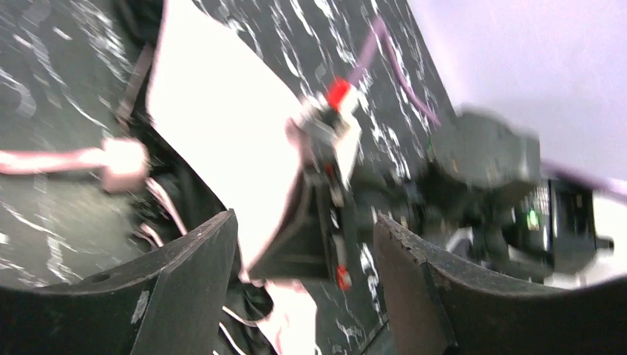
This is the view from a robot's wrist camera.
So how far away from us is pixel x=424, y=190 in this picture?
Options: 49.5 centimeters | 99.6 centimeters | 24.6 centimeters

24.6 centimeters

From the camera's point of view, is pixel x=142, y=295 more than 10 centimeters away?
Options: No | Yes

No

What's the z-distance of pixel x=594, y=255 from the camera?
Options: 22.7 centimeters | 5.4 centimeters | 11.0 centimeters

22.7 centimeters

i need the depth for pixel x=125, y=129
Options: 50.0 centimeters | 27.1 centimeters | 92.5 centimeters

27.1 centimeters

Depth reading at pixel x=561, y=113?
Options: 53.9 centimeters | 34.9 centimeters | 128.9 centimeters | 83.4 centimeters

53.9 centimeters

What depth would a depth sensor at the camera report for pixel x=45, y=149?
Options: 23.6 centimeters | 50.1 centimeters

23.6 centimeters

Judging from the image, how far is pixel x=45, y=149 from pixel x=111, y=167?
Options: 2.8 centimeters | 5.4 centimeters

5.4 centimeters

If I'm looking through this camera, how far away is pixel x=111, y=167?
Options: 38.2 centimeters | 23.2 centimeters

23.2 centimeters

